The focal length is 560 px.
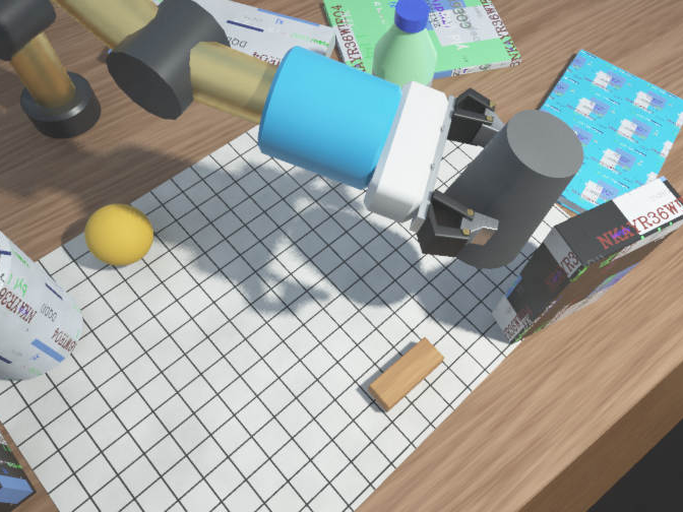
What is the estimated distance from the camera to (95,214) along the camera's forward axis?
1.668 ft

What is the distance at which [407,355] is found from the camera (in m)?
0.48

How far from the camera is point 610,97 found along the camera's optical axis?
0.64 meters

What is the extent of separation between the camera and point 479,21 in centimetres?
69.3

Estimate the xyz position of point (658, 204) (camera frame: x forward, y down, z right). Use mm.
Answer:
(383, -37, 228)

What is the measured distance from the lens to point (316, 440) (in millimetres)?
473

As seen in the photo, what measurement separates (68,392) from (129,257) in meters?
0.12

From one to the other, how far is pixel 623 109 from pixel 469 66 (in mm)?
189

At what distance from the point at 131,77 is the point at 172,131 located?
273 mm

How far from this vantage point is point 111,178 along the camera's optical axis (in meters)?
0.59

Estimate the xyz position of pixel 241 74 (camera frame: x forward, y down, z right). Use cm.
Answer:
(34.7, -11.1, -6.1)

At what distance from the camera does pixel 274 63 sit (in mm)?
631

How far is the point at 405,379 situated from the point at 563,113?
1.213 feet

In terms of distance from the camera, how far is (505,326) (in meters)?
0.51

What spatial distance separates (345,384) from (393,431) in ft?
0.19

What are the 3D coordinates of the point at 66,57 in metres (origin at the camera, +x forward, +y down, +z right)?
(0.662, -0.226, -0.312)

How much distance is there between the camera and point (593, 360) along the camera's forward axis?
507mm

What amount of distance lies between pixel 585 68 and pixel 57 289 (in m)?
0.62
